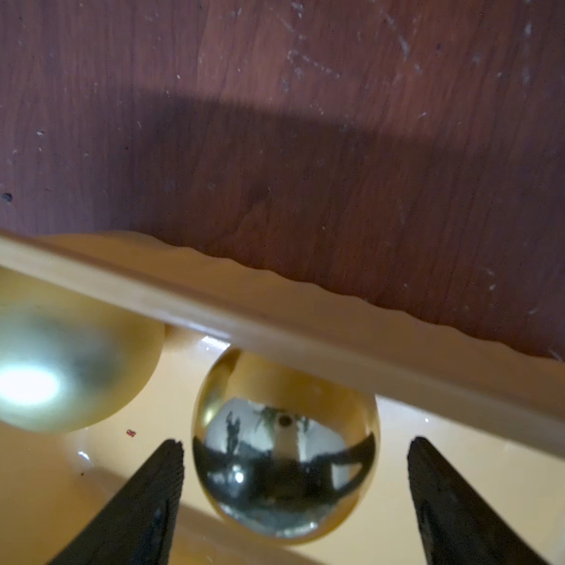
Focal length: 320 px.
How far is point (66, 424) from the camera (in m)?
0.091
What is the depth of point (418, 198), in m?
0.102
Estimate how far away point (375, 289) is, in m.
0.112
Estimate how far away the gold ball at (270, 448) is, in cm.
8.6
